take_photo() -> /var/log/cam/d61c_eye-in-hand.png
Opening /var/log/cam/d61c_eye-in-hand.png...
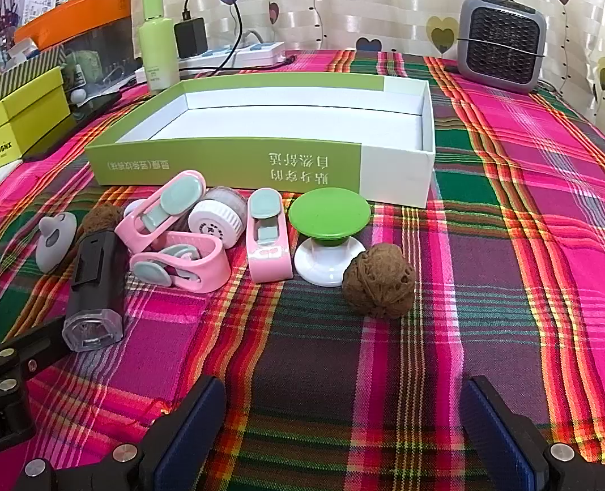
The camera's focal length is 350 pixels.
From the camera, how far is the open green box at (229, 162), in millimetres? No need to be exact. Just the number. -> 197
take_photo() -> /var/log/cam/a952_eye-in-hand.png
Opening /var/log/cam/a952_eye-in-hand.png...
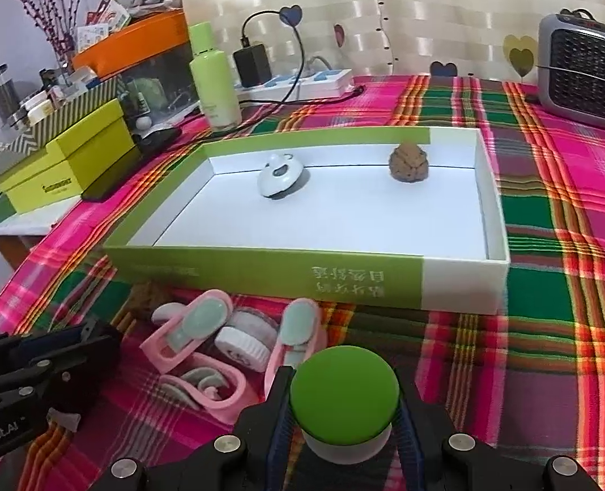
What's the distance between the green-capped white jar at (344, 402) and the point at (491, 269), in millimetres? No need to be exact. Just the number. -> 86
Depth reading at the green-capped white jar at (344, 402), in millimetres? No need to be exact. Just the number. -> 94
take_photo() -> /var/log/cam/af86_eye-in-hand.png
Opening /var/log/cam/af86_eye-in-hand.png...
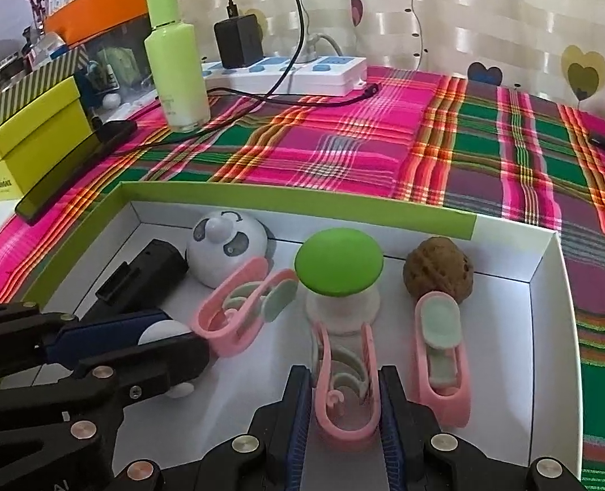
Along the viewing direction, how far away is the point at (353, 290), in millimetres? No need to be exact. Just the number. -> 119
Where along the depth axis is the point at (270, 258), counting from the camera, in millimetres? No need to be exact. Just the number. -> 175
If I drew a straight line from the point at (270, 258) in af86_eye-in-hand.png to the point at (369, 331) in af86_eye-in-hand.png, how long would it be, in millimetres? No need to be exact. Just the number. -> 70
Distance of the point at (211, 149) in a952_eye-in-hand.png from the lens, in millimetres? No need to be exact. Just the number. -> 310
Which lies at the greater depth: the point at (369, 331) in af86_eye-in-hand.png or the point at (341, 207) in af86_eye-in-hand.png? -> point at (341, 207) in af86_eye-in-hand.png
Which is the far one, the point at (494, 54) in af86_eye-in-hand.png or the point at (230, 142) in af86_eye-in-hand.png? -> point at (494, 54) in af86_eye-in-hand.png
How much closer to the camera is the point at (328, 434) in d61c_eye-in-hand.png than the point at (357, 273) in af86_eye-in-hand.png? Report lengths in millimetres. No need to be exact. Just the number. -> 22
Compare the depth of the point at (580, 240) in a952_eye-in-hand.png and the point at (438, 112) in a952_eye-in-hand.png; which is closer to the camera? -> point at (580, 240) in a952_eye-in-hand.png
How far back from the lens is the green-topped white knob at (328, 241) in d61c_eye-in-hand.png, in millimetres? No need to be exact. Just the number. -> 137
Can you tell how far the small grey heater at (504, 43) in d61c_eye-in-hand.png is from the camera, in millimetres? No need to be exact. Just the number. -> 342
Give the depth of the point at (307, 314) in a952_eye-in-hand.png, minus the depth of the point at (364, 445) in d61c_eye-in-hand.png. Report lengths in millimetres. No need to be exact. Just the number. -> 52
